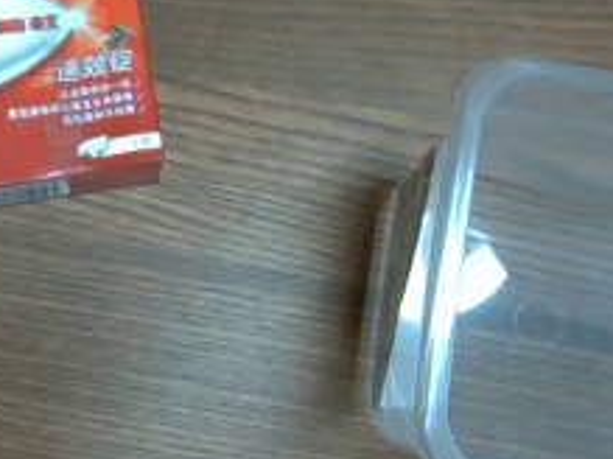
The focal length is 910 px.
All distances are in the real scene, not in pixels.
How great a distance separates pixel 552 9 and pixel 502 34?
0.086 feet

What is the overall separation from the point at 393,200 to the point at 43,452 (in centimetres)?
17.0

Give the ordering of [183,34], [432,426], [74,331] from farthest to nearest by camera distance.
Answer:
[183,34], [74,331], [432,426]

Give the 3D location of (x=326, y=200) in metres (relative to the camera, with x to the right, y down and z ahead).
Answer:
(0.006, -0.012, 0.371)

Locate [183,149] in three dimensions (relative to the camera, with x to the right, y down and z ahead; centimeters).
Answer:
(-5.0, -3.2, 36.2)

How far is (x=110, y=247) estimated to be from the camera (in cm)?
34.9

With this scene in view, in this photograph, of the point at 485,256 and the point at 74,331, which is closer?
the point at 74,331

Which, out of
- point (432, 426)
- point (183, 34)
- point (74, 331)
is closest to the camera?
point (432, 426)

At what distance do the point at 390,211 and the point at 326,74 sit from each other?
6.2 centimetres

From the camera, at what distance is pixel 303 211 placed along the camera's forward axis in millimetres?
368

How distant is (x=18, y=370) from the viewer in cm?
33.2

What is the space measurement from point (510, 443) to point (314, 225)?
4.55 inches

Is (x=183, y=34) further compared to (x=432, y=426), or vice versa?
(x=183, y=34)

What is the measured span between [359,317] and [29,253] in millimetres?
132

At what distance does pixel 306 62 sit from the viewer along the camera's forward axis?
38.0cm

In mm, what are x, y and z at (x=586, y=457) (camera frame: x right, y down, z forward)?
(109, 91, 375)

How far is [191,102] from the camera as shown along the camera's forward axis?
0.366 m

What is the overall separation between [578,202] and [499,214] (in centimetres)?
3.5

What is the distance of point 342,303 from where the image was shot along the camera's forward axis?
1.197 ft

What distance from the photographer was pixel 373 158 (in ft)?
1.243

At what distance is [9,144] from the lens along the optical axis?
0.319 meters

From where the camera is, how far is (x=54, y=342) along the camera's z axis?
33.7cm
